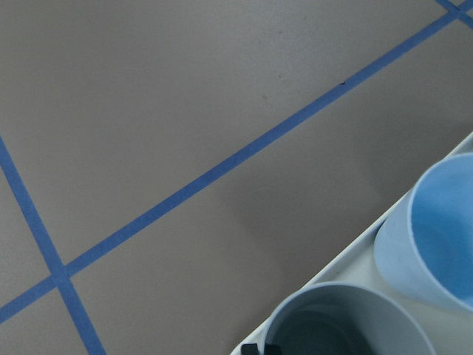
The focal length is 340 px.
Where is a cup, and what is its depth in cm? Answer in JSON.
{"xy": [329, 318], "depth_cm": 21.7}
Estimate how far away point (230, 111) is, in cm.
28.8
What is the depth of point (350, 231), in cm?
24.5
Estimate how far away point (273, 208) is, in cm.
25.5
